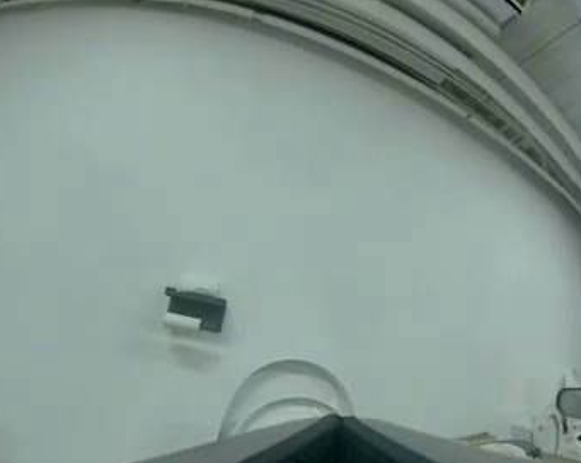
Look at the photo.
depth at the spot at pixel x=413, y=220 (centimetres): 108.5
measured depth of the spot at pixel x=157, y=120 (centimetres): 95.9
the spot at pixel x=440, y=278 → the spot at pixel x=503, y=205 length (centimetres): 90.5
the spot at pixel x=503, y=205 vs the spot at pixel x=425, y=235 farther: spot at pixel x=503, y=205
